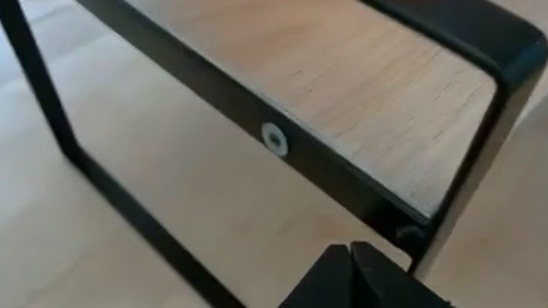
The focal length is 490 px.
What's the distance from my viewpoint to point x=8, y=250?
Depth: 23.7 centimetres.

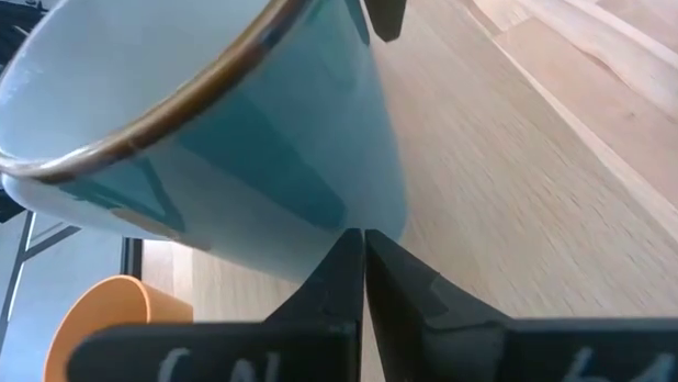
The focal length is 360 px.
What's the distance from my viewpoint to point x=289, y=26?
Depth: 6.0 centimetres.

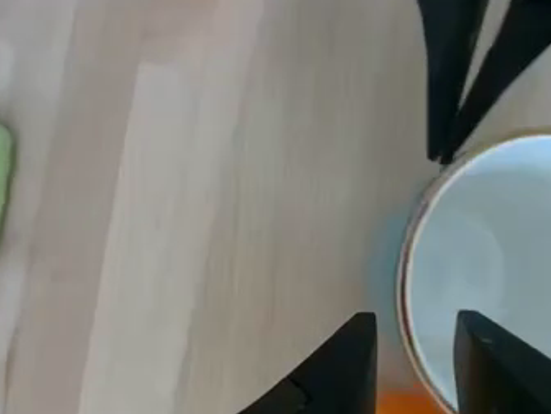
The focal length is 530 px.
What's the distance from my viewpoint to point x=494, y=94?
Depth: 18.8 centimetres.

